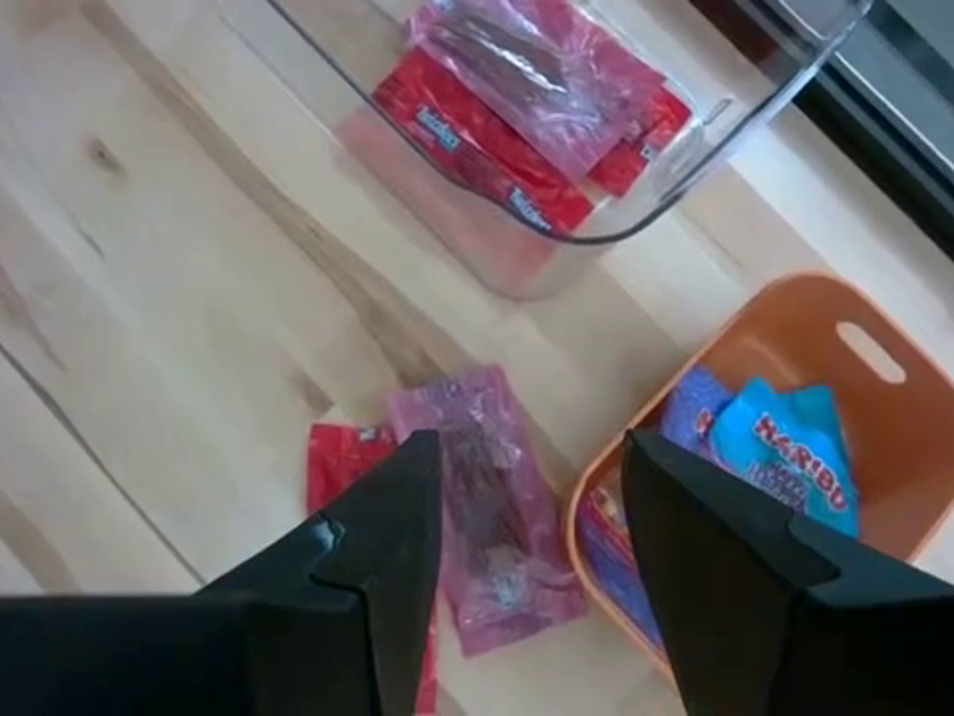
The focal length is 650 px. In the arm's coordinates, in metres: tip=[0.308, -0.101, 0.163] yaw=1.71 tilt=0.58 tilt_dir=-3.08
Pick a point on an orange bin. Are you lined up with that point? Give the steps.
Orange bin: pixel (889, 500)
Spot straight below the gripper: (493, 486)
Error right in the picture ≈ 0.160 m
Error up in the picture ≈ -0.005 m
Picture right, in the arm's axes = (cos(yaw), sin(yaw)) = (cos(1.71), sin(1.71)) = (-0.139, 0.990)
Picture up, in the arm's axes = (-sin(yaw), cos(yaw)) = (-0.990, -0.139)
Move = error right · picture right + error up · picture up = 0.160 · (-0.139, 0.990) + (-0.005) · (-0.990, -0.139) = (-0.017, 0.159) m
Goal = tip + move = (0.308, -0.101) + (-0.017, 0.159) = (0.291, 0.058) m
Distance to move = √((-0.017)² + 0.159²) = 0.160 m
Lined up (within 0.02 m)? 0.160 ≥ 0.02, so no
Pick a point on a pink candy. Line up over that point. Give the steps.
Pink candy: pixel (491, 508)
Spot straight below the gripper: (493, 486)
Error right in the picture ≈ -0.001 m
Error up in the picture ≈ -0.009 m
Picture right, in the arm's axes = (cos(yaw), sin(yaw)) = (cos(1.71), sin(1.71)) = (-0.139, 0.990)
Picture up, in the arm's axes = (-sin(yaw), cos(yaw)) = (-0.990, -0.139)
Move = error right · picture right + error up · picture up = -0.001 · (-0.139, 0.990) + (-0.009) · (-0.990, -0.139) = (0.009, 0.000) m
Goal = tip + move = (0.308, -0.101) + (0.009, 0.000) = (0.317, -0.101) m
Distance to move = √(0.009² + 0.000²) = 0.009 m
Lined up before moving (within 0.02 m)? 0.009 < 0.02, so yes
